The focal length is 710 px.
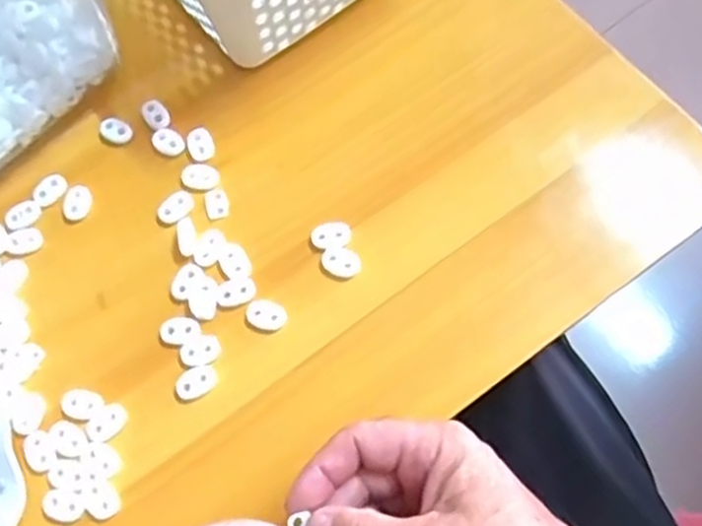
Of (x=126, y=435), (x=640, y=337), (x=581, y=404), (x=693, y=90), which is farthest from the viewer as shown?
(x=693, y=90)

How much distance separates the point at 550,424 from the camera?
425mm

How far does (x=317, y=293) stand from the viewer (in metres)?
0.42

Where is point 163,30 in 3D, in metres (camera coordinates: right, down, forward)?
(-0.132, -0.164, 0.496)

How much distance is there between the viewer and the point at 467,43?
47.0 cm

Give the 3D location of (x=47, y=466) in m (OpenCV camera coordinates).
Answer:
(-0.168, 0.113, 0.391)

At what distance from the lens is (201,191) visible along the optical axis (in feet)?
1.47

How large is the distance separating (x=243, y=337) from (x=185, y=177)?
0.11 metres

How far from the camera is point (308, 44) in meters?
0.48

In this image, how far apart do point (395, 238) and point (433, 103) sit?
9.7 centimetres

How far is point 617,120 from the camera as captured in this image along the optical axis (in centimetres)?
44.9

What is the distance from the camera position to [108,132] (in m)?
0.46

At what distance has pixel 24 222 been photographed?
446 mm

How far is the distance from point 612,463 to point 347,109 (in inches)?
10.77

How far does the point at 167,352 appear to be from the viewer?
0.41 metres

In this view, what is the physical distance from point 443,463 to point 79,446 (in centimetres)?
20.8

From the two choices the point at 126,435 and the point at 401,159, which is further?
the point at 401,159

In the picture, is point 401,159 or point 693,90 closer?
point 401,159

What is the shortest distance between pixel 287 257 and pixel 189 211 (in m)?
0.07

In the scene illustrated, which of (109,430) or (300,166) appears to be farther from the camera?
(300,166)

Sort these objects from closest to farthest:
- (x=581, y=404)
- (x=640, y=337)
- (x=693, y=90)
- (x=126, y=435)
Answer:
(x=126, y=435), (x=581, y=404), (x=640, y=337), (x=693, y=90)

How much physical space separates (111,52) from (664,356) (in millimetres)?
917

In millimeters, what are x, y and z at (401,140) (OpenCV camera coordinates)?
(33, -80, 463)
